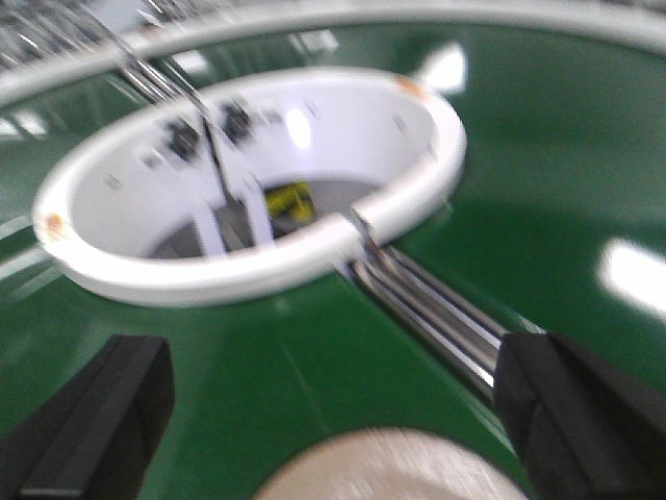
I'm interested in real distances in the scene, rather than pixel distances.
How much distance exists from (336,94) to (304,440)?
70.3 cm

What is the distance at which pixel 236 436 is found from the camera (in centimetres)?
45.8

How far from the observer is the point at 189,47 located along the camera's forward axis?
1.376 m

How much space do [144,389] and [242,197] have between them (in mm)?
1024

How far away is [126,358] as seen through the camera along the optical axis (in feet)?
0.351

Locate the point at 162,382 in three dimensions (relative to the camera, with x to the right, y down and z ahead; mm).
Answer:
(-37, 33, 113)

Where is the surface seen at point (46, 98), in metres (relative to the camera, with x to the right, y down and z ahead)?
(-0.661, -0.314, 1.202)

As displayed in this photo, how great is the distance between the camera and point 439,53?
1.128 m

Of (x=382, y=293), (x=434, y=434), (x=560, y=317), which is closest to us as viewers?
(x=434, y=434)

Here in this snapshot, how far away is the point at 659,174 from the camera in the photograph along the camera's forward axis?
67.8 cm

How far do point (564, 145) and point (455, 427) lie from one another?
0.499m

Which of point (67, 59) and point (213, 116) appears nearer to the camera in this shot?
point (213, 116)

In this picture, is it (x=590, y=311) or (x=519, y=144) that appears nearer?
(x=590, y=311)

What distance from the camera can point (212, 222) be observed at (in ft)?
3.525

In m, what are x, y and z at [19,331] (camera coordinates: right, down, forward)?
(-0.358, 0.112, 0.595)

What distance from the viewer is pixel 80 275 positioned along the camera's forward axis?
2.032 ft

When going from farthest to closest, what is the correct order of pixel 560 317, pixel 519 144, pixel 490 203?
pixel 519 144 → pixel 490 203 → pixel 560 317

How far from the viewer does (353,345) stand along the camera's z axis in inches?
20.57

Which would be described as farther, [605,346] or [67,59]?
[67,59]

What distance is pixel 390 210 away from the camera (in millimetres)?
626

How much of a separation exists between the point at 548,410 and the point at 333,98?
3.110 feet

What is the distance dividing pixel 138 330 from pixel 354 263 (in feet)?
0.837
